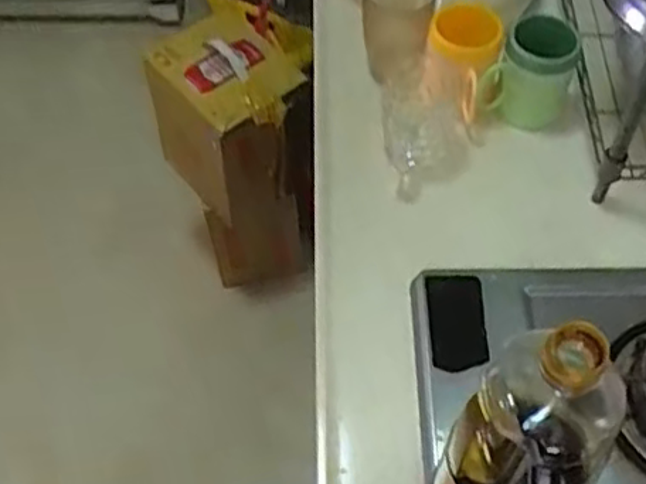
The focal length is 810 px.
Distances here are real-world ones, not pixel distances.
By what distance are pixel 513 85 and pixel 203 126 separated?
1.842ft

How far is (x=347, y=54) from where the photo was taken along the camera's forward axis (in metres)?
1.061

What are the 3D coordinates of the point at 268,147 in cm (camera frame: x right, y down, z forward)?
(-9.5, -16.5, 144.4)

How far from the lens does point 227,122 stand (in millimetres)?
1369

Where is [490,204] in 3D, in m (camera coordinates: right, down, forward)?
(0.190, -0.043, 0.905)

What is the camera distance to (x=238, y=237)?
1701mm

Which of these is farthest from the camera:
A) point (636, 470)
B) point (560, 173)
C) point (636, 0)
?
point (560, 173)

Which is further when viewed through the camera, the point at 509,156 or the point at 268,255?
the point at 268,255

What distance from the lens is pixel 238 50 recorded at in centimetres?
139.4

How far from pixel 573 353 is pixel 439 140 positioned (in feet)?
1.664

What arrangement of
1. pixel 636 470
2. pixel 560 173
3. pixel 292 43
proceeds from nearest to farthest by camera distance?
1. pixel 636 470
2. pixel 560 173
3. pixel 292 43

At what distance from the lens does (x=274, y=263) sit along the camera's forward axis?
179.7 cm

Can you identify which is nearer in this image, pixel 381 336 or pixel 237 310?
pixel 381 336

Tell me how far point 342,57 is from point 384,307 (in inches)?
13.78

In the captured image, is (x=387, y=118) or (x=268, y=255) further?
(x=268, y=255)

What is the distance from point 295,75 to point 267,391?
3.092ft

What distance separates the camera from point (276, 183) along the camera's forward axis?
5.087 feet

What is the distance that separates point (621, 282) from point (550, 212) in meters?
0.140

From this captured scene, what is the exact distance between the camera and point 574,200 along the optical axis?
87.8cm

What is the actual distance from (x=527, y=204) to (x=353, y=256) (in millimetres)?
205

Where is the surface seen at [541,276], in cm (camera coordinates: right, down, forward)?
(21.5, 3.4, 77.9)

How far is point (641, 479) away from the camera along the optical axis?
2.185 feet

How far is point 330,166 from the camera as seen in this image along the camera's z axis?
94.7 cm
